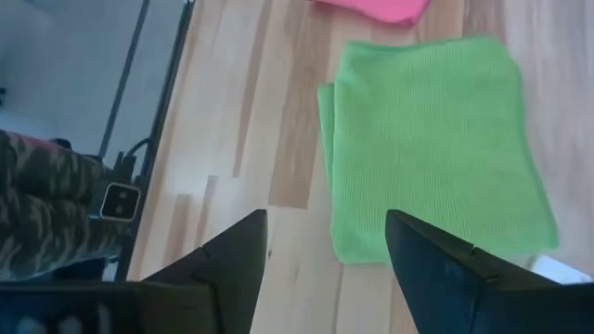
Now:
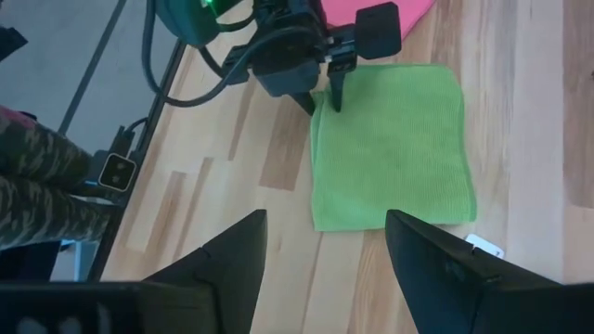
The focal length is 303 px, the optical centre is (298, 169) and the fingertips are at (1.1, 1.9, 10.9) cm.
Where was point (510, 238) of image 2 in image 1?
out of view
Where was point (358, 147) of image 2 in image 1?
[383, 154]
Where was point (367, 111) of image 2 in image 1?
[391, 107]
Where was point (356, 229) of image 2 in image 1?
[386, 258]
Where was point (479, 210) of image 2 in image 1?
[558, 230]
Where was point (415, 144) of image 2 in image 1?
[458, 145]
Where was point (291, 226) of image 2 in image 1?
[308, 253]
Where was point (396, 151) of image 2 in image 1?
[435, 157]
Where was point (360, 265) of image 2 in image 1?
[392, 309]
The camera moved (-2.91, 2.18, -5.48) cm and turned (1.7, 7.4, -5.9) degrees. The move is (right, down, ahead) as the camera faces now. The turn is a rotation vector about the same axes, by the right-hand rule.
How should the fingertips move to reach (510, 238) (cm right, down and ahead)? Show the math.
In image 1: out of view, so can't triangulate
Estimated depth ≈ 28.3 cm
Right of the camera ≈ 20.1 cm
Down from the camera ≈ 6.6 cm
From the fingertips = (right, down, depth) - fingertips = (20.1, 6.6, 28.3) - (1.1, 1.9, 10.9) = (19.0, 4.7, 17.4) cm
Between the fingers? no
